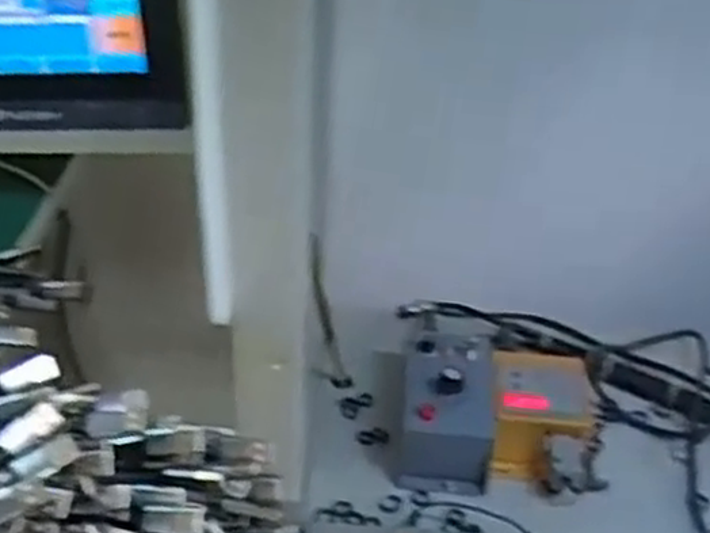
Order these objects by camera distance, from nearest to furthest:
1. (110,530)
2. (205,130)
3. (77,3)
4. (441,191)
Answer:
(110,530), (205,130), (77,3), (441,191)

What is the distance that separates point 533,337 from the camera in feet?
2.968

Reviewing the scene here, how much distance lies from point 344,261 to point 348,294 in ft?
0.113

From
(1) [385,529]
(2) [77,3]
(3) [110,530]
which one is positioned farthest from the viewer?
(1) [385,529]

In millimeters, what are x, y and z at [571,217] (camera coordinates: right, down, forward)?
(210, -47, 981)

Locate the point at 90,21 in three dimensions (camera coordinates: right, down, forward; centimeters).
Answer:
(-15.5, -14.3, 58.0)

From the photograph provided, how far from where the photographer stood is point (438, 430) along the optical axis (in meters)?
0.769

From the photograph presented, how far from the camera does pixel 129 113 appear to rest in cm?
60.5

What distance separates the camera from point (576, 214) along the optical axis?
3.212 feet

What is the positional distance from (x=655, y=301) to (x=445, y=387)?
28.8cm

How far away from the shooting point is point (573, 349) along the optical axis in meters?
0.892

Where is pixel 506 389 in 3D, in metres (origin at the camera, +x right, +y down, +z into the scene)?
(0.120, 0.098, 0.791)

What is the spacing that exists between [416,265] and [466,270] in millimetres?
51

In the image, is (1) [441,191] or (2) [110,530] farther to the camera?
(1) [441,191]

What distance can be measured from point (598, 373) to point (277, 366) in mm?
366

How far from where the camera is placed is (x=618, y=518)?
738 millimetres

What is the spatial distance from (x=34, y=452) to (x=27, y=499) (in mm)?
24

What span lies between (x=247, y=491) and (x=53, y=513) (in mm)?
100

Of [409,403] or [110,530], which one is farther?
[409,403]

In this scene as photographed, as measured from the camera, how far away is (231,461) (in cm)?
50.1

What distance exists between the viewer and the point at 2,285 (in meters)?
0.655

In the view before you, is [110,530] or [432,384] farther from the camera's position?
[432,384]

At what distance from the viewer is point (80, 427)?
18.32 inches
